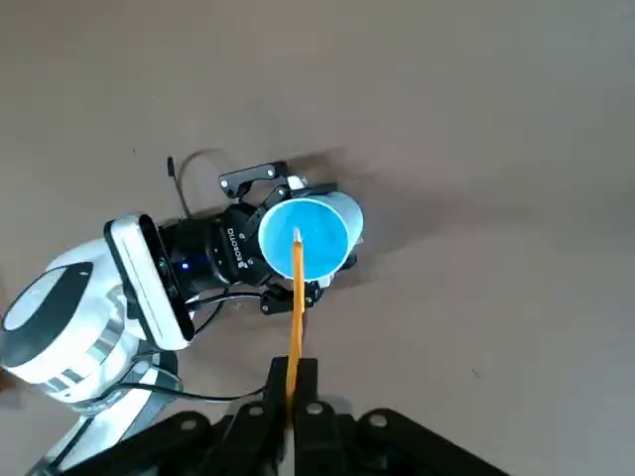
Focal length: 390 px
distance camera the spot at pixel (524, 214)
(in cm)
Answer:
32.8 cm
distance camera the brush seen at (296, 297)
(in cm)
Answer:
17.4 cm
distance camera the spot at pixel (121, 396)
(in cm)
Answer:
36.7 cm
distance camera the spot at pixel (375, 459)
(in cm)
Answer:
9.9 cm
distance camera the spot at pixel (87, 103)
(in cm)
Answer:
46.5 cm
